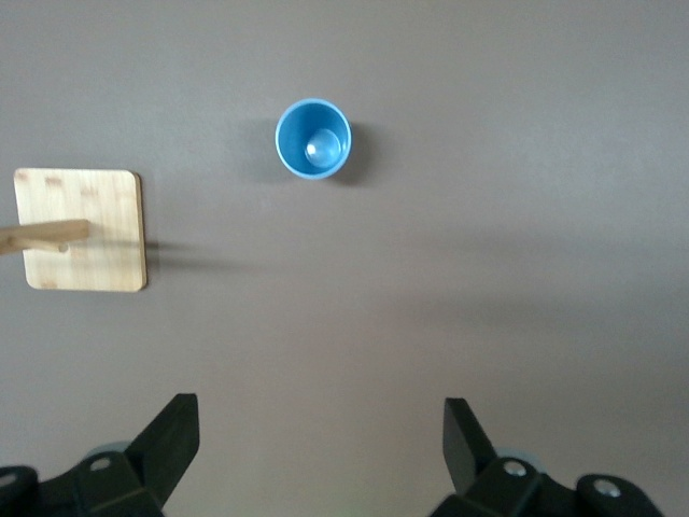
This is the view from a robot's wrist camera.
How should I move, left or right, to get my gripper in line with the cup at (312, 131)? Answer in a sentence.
In this image, the cup at (312, 131) sits on the gripper's left.

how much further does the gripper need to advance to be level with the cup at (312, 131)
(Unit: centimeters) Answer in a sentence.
For the fingertips to be even with the cup at (312, 131), the arm must advance 37.2 cm.

